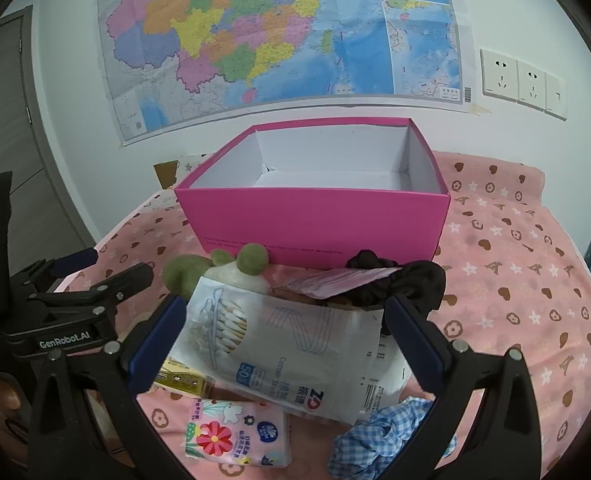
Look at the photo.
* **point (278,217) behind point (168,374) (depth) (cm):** 7
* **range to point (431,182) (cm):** 22
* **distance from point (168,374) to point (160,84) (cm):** 61
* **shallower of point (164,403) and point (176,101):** point (164,403)
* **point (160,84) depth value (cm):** 42
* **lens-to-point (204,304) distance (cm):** 19
